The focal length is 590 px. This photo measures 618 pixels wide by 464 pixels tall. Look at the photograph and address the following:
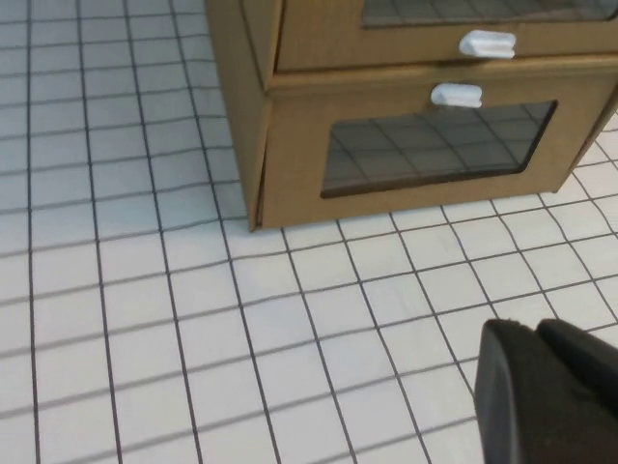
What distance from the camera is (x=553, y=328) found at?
111 mm

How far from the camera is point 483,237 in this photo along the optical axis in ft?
1.622

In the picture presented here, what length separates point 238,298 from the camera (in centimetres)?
43.6

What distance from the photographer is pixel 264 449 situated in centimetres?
37.5

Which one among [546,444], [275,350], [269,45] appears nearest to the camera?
[546,444]

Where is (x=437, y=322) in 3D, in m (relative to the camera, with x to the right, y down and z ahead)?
(0.095, 0.064, 0.440)

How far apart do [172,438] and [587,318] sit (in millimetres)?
321

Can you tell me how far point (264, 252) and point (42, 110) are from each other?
0.811ft

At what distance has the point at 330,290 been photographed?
44.5 cm

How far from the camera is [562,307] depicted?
46.4 cm

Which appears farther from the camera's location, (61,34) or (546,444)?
(61,34)

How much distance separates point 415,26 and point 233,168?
0.214 metres

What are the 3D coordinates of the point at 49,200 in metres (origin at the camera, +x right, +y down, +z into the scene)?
(-0.208, -0.029, 0.471)

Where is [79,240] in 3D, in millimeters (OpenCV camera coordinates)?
(-176, 2, 452)

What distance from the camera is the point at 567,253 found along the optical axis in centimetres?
49.4

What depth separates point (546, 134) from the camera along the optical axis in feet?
1.531

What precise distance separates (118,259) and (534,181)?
35.1 cm

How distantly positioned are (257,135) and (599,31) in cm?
23.5

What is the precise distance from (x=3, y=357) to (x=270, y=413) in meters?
0.182

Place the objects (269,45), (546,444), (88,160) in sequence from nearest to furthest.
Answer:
(546,444) → (269,45) → (88,160)

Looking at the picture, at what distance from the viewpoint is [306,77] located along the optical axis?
35.4 centimetres

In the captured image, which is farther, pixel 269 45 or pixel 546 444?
pixel 269 45

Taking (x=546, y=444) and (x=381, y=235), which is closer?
(x=546, y=444)
